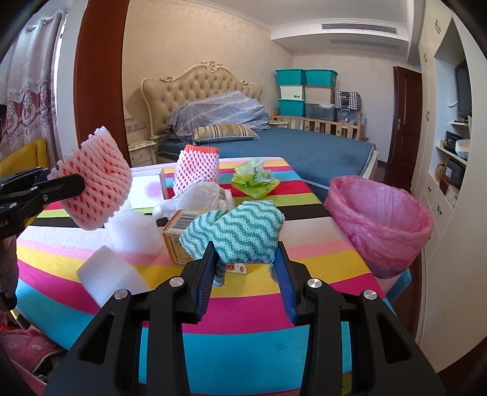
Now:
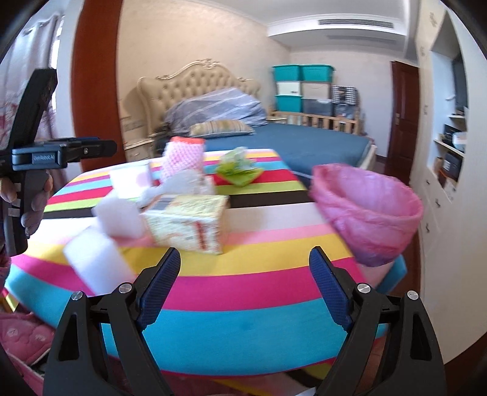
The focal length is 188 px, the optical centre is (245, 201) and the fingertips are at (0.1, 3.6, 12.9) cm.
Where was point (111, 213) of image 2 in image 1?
[127, 229]
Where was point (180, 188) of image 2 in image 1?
[200, 203]
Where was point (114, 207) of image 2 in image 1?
[131, 223]
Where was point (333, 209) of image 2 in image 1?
[352, 225]
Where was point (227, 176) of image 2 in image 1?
[244, 188]
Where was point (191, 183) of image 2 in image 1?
[211, 197]
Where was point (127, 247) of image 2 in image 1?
[144, 265]
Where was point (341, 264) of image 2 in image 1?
[362, 280]
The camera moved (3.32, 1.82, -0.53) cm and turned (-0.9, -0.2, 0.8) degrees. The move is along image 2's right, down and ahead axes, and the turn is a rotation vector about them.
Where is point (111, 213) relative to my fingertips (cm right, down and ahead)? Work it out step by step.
Match in image 1: (127, 229)
Lens distortion: too large to triangulate
Depth ~ 22.0 cm
Right of the camera ~ -19.2 cm
Down from the camera ~ 1.8 cm
From the fingertips = (right, down, depth) - fingertips = (-19.2, 1.8, 22.0) - (0.1, 3.6, 12.9) = (-19.3, -1.8, 9.1) cm
Between the fingers? no
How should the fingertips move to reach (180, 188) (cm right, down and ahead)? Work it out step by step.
Match in image 1: (200, 203)
Lens distortion: too large to triangulate
Depth ~ 26.2 cm
Right of the camera ~ -9.4 cm
Down from the camera ~ -1.8 cm
From the fingertips = (right, down, depth) - fingertips = (-9.4, -1.8, 26.2) - (0.1, 3.6, 12.9) = (-9.5, -5.4, 13.3) cm
Between the fingers? no
